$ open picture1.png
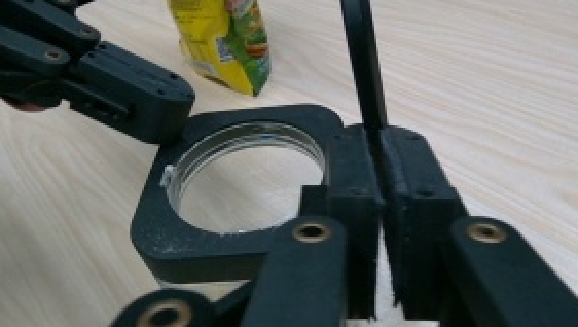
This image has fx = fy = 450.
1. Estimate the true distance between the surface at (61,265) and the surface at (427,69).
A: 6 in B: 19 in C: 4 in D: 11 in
D
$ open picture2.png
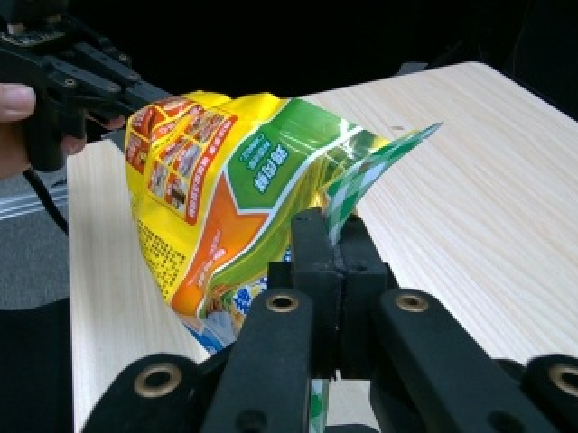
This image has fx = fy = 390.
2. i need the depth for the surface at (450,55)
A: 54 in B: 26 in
A
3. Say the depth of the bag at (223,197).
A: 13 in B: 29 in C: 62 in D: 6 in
D
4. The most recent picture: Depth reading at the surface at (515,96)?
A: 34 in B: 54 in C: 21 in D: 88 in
C
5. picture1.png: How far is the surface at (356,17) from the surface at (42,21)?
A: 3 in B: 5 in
B
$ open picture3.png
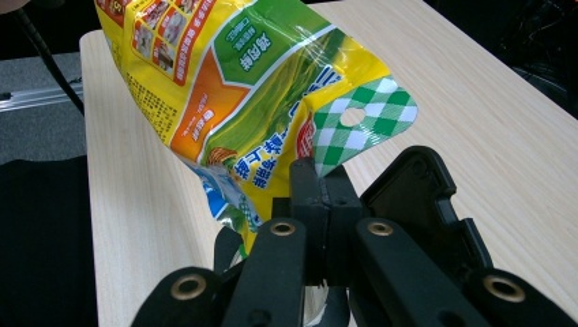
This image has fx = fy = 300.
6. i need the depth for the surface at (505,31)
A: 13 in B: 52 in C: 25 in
B
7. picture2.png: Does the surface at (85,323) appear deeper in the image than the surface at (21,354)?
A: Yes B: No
B
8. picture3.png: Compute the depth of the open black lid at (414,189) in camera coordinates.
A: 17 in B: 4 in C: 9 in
B
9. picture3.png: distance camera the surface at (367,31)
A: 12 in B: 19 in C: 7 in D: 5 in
B
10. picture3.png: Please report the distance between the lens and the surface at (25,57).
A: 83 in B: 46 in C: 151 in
B
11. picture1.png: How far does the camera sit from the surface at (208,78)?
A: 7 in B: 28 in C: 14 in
C
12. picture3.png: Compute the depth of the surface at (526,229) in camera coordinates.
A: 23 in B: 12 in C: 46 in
B
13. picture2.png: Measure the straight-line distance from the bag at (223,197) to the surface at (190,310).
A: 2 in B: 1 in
A
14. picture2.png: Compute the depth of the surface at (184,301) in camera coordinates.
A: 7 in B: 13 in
A
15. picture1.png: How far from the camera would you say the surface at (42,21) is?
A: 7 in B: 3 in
A
